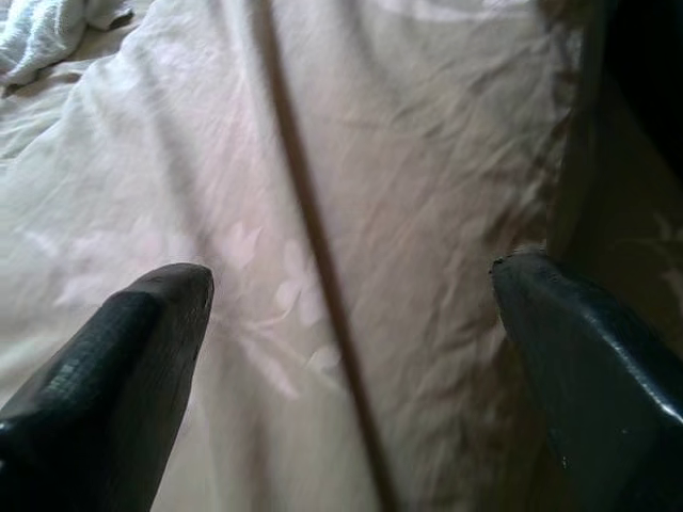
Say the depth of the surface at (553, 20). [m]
About 0.192 meters.

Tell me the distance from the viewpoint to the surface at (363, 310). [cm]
It's 14.8 centimeters away.

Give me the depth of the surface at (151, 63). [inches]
Estimated at 8.4 inches.

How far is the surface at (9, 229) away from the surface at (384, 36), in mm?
About 188 millimeters, straight-line.

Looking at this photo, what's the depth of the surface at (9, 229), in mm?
The camera is 186 millimeters from the surface at (9, 229).

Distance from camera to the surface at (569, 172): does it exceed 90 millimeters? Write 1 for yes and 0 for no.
1

